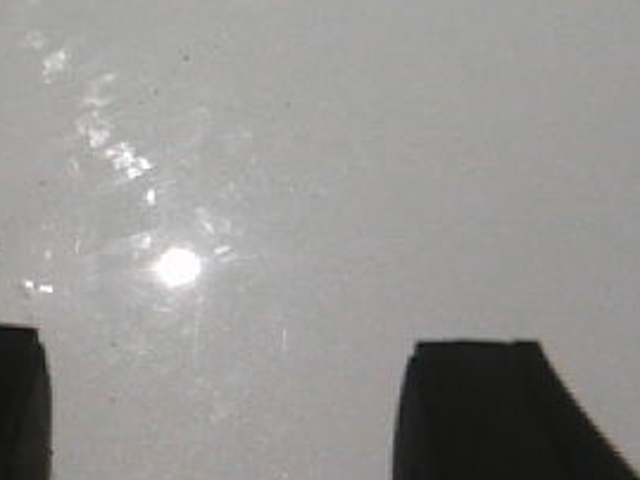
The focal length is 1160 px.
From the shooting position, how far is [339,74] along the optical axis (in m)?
0.410

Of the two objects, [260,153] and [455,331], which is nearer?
[455,331]

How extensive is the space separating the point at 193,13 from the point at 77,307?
0.127m

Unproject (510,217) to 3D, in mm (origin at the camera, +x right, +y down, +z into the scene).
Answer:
(61, -8, 382)

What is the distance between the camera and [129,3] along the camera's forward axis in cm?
42.6

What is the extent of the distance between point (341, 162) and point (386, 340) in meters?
0.067

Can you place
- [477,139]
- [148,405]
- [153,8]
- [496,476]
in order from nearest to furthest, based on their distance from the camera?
[496,476], [148,405], [477,139], [153,8]

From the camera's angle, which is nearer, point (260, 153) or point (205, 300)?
point (205, 300)

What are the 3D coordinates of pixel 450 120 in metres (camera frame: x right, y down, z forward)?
(0.045, -0.041, 0.402)

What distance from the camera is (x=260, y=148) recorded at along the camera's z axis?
15.46 inches

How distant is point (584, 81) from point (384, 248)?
0.100 metres

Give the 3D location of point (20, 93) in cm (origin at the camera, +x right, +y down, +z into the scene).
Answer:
(-10.5, -5.1, 40.2)

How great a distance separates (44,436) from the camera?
0.378 ft

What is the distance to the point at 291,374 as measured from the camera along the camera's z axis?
35.0 centimetres

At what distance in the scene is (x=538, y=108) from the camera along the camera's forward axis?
406mm

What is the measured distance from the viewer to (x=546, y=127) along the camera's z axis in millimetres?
402

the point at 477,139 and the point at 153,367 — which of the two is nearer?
the point at 153,367

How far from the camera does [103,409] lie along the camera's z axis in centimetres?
34.1

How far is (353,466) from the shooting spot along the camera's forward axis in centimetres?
33.6

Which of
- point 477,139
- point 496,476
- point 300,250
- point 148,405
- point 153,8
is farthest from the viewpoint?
point 153,8

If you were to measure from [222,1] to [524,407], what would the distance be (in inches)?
13.52

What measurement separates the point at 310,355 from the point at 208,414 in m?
0.035

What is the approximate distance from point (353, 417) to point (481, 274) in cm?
6.3
